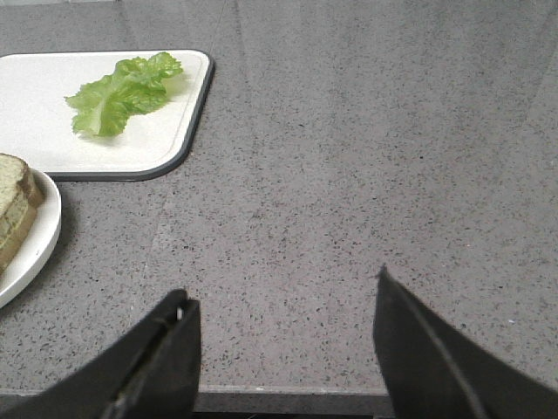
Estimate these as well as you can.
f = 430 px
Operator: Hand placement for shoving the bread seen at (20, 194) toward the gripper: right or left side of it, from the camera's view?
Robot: left
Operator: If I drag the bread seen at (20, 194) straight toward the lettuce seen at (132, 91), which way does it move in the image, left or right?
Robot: right
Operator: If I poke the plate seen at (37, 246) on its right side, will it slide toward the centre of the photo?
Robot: no
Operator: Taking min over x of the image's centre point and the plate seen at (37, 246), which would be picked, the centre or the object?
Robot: the object
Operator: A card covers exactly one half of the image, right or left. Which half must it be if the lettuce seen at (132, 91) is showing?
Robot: right
